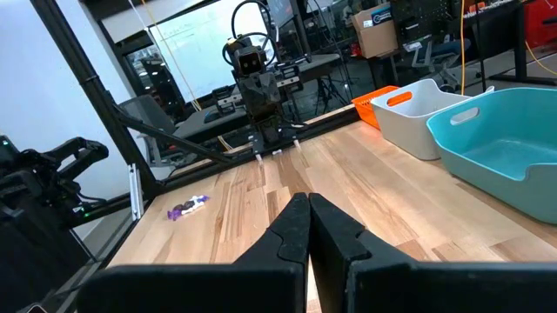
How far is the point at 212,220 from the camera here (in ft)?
1.739

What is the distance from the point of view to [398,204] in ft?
1.270

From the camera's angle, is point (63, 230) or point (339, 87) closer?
point (63, 230)

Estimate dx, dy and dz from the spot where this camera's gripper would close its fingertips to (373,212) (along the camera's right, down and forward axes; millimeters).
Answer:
(114, 60, 280)

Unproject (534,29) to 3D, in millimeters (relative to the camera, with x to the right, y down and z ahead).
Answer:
(2848, -1434, 3166)

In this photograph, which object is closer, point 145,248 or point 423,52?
point 145,248

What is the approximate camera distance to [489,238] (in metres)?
0.286

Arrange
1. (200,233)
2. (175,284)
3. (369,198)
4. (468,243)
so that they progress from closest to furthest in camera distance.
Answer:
(175,284) → (468,243) → (369,198) → (200,233)

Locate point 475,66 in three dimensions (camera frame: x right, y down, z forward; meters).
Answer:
(2.194, -1.027, 3.186)

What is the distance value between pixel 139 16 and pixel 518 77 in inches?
161.26

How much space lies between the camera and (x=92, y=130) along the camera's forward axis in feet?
9.496

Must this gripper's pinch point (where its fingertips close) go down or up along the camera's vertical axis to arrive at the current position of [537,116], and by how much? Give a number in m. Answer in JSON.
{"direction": "up", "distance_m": 0.071}

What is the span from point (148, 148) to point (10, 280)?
4.835 ft

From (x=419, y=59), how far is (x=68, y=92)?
3.799 m

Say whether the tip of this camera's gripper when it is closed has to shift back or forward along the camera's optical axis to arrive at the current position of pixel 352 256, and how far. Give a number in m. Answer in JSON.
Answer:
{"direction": "back", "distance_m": 0.049}

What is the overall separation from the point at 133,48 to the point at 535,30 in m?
4.685

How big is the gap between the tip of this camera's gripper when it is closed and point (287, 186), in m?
0.446

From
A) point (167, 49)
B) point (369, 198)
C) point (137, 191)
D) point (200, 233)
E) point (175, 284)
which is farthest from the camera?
point (167, 49)

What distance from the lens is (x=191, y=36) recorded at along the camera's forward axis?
308.1cm

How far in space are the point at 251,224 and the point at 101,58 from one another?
360.2cm

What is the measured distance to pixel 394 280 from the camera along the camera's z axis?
40mm

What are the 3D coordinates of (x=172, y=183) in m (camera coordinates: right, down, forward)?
(-0.306, 0.077, 0.775)

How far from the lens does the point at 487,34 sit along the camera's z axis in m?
2.861

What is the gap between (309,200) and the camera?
96mm

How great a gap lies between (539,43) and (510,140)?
402.6cm

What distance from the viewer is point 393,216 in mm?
368

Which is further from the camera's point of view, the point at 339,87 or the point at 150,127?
the point at 339,87
